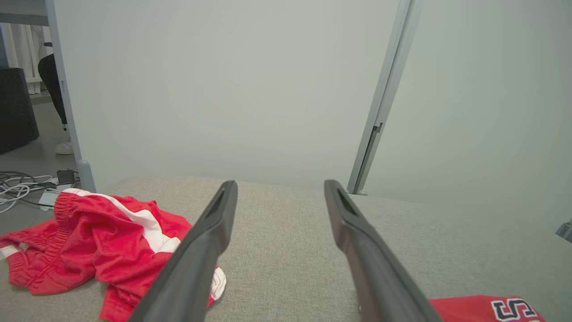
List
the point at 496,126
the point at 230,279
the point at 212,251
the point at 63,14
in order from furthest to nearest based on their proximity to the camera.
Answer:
the point at 496,126 → the point at 63,14 → the point at 230,279 → the point at 212,251

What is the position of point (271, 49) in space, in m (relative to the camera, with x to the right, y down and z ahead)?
(-0.042, -0.312, 0.645)

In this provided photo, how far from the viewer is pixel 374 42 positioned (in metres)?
0.65

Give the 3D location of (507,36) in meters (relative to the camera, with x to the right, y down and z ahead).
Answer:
(0.685, -0.367, 0.639)

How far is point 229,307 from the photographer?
229mm

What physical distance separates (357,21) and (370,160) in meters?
0.45

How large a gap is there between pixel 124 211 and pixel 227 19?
1.859 feet

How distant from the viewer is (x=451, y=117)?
0.73m

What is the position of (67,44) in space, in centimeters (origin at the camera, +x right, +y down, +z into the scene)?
(-63.6, -32.6, 60.7)

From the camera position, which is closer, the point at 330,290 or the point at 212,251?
the point at 212,251

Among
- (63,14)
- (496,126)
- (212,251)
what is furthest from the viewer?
(496,126)

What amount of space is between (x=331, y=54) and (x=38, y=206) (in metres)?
1.31

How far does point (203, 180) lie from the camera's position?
50.0 cm

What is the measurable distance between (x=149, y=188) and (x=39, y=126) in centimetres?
214.1

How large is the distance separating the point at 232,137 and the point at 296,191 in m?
0.34

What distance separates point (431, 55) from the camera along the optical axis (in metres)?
0.67

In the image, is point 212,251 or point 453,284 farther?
point 453,284

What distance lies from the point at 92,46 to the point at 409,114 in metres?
1.00

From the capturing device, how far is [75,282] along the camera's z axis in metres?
0.22

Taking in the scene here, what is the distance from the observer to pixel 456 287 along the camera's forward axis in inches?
11.39

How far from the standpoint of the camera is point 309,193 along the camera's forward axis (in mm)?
505

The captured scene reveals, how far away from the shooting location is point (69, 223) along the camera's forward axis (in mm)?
240

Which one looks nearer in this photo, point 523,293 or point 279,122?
point 523,293
